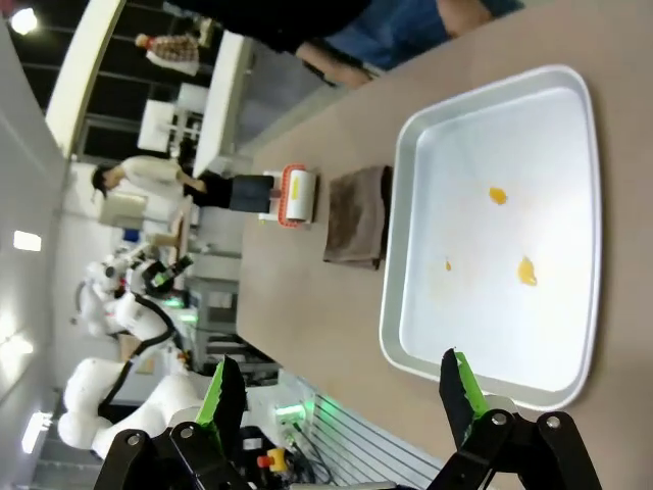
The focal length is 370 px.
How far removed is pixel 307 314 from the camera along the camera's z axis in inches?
32.79

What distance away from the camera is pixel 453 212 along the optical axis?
498 mm

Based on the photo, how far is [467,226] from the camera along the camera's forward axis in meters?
0.472

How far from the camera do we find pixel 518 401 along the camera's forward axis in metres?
0.331

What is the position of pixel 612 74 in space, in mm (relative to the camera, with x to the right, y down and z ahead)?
(300, -186, 256)

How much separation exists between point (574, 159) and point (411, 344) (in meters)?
0.353

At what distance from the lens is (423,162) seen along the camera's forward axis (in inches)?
22.20

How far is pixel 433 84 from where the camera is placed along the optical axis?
552mm

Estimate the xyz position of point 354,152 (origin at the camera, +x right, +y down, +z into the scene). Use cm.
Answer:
(7.9, -22.6, 78.5)

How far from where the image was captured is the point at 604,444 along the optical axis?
24.2 centimetres

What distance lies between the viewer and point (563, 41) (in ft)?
1.027

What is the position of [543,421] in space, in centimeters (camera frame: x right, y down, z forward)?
(6.6, 4.8, 8.8)

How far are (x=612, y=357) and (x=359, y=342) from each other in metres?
0.434

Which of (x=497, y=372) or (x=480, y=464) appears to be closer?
(x=480, y=464)

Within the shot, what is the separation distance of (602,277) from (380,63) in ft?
2.266

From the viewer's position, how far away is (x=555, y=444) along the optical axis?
0.076 m

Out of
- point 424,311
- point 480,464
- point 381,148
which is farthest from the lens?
point 381,148

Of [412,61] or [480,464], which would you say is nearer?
[480,464]

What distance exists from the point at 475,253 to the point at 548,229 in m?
0.115

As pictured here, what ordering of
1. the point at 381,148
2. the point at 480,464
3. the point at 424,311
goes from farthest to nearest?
1. the point at 381,148
2. the point at 424,311
3. the point at 480,464

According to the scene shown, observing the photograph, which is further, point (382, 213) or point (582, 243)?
point (382, 213)

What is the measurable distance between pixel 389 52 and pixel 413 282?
1.707 feet

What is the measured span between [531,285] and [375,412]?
0.339 metres
